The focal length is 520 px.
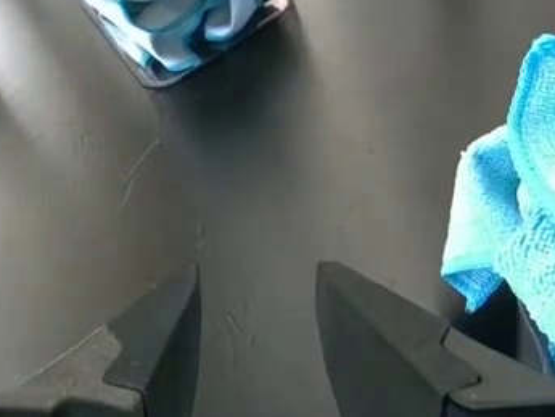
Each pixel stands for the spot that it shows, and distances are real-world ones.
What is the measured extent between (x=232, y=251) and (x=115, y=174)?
0.119 meters

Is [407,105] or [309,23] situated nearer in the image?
[407,105]

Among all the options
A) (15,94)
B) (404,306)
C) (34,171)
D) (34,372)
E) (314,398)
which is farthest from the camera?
(15,94)

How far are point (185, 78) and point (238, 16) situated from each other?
0.064 m

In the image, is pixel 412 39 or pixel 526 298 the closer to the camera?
pixel 526 298

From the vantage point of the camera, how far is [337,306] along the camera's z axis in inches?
3.70

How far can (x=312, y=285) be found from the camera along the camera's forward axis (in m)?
0.298

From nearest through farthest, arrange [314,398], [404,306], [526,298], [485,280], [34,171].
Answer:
[404,306]
[526,298]
[485,280]
[314,398]
[34,171]

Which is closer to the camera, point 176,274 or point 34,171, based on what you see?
point 176,274

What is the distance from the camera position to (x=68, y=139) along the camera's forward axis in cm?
40.7

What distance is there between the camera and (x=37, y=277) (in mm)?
340

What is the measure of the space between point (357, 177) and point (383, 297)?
0.243m

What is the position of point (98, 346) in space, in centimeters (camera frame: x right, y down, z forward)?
(-2.3, 1.8, 6.6)

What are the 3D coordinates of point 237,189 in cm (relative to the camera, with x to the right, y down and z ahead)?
(-2.8, -1.3, 34.4)

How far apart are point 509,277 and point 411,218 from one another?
0.145m

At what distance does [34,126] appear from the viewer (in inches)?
16.77

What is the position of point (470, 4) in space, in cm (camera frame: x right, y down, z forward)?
(13.7, -14.7, 38.7)

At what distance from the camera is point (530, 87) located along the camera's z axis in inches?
6.69

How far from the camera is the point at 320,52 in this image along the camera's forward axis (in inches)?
15.54

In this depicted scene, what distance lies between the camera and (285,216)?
0.325 metres

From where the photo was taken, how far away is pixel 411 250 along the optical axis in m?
0.297

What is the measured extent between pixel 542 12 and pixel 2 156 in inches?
16.58

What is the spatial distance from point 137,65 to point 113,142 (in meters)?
0.082
